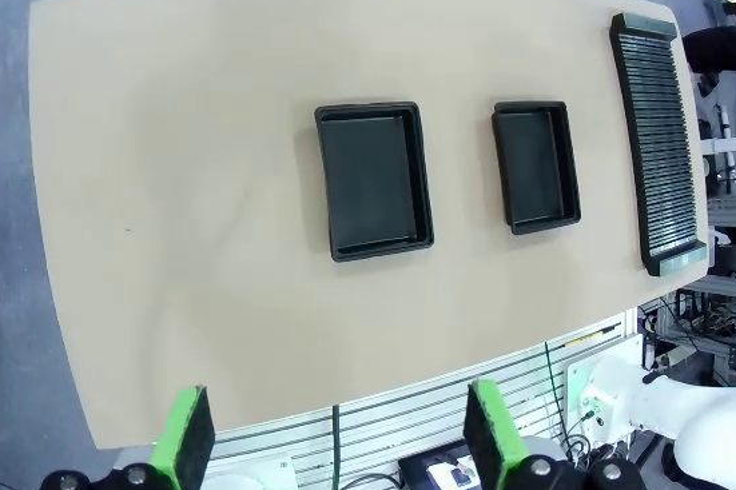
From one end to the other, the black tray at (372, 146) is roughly 18.9 cm.
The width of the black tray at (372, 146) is 13.1 cm.
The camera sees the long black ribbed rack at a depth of 76.7 cm.
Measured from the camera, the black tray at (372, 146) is 61.3 cm away.
